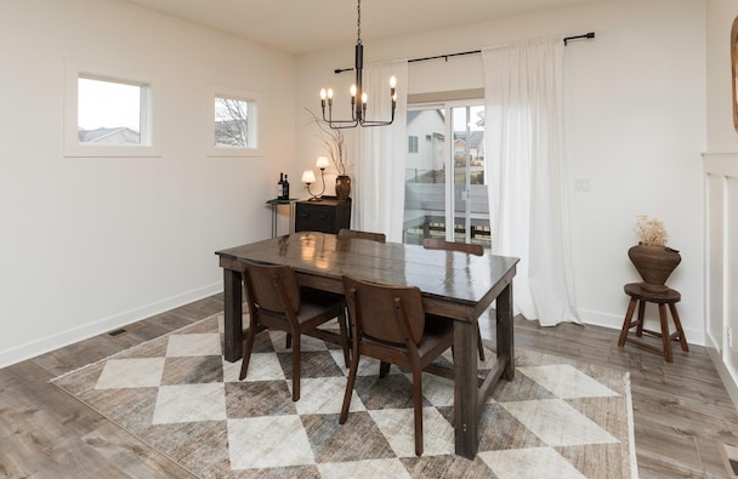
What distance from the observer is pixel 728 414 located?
2.38 m

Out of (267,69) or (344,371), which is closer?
(344,371)

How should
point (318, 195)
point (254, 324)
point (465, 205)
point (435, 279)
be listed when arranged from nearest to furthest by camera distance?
point (435, 279), point (254, 324), point (465, 205), point (318, 195)

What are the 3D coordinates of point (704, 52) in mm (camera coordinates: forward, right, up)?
(3225, 2577, 1435)

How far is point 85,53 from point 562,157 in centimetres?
409

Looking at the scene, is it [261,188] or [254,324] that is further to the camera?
[261,188]

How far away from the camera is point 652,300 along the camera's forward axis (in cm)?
311

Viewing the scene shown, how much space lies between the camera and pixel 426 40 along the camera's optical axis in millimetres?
4425

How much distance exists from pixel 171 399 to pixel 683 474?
272 centimetres

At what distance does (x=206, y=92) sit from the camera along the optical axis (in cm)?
440

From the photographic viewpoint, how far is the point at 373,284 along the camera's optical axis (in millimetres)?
2022

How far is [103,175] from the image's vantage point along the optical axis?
3600mm

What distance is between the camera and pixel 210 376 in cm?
284

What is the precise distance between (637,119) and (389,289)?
291 cm

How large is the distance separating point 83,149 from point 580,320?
4524 millimetres

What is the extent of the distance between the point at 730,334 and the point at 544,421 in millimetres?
1382

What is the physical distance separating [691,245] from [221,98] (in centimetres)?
471

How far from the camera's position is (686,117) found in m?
3.33

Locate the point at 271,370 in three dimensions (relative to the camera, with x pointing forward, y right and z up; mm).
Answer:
(2919, -676, -907)

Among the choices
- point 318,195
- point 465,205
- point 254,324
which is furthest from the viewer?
point 318,195

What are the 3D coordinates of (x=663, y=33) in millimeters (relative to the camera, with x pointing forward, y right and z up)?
(3356, 2351, 1648)

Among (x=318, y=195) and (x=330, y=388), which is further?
(x=318, y=195)

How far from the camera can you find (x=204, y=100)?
4.39 m
